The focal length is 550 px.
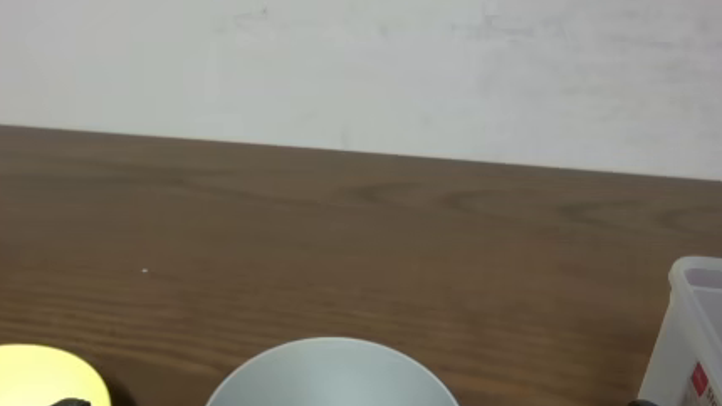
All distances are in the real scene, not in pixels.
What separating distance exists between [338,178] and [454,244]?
15.4cm

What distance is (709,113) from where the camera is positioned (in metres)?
0.566

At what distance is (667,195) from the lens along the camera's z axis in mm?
564

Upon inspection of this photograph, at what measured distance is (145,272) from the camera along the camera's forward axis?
0.402 meters

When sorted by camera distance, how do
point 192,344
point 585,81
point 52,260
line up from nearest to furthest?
point 192,344, point 52,260, point 585,81

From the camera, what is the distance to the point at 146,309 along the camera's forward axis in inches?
14.37

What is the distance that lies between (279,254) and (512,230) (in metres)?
0.207

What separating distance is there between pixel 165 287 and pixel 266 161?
0.227m

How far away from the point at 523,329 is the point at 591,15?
12.90 inches

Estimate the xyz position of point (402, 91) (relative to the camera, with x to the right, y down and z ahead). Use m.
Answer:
(0.042, -0.116, 0.580)

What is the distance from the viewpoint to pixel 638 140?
584 millimetres

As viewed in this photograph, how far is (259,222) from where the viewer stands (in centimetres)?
47.5

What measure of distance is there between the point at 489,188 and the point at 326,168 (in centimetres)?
16.9

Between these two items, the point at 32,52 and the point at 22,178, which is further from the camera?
the point at 32,52

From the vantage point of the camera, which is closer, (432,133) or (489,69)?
(489,69)

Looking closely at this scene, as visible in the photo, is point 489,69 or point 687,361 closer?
point 687,361

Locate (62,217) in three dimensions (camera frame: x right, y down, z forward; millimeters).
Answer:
(-260, 13, 466)

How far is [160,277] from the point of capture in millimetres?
399

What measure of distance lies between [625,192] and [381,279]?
1.005 ft

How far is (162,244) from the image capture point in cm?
43.8

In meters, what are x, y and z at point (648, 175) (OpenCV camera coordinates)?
(0.313, -0.029, 0.602)

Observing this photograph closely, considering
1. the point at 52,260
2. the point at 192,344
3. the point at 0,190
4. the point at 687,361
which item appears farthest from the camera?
the point at 0,190

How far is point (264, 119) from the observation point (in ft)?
1.988
